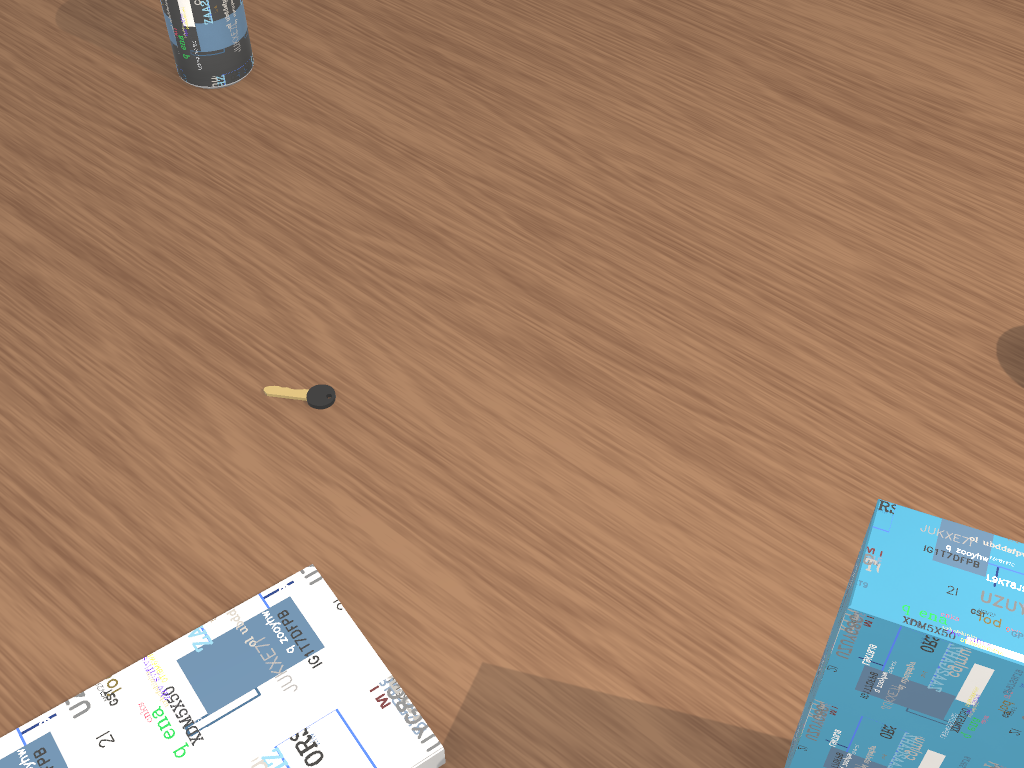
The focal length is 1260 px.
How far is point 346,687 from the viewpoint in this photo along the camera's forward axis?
0.685m

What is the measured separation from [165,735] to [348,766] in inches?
3.94

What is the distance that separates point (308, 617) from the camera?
715 millimetres

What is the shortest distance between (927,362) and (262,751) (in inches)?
20.04

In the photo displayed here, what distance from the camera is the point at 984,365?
0.864 metres

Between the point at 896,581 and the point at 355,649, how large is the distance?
1.065ft

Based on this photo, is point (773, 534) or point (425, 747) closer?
point (425, 747)

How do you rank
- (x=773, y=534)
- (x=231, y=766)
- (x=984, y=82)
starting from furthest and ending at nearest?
1. (x=984, y=82)
2. (x=773, y=534)
3. (x=231, y=766)

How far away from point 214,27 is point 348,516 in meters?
0.475

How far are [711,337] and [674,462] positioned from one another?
0.382 feet

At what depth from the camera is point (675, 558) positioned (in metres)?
0.761

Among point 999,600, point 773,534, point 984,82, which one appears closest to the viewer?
point 999,600

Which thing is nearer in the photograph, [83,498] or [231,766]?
[231,766]

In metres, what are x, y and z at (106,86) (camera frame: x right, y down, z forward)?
(-0.350, -0.257, 1.086)

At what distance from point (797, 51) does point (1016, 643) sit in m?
0.755

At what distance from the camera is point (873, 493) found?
79.2 centimetres

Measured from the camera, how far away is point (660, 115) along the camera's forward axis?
1054mm

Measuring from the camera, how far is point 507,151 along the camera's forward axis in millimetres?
1023

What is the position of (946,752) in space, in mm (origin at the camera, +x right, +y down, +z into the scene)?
(182, 155, 528)

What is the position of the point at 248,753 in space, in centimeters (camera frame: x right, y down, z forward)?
(-13.8, 19.4, 66.0)

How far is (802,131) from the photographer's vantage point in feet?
3.406

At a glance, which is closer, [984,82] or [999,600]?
[999,600]

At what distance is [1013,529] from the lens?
30.45 inches
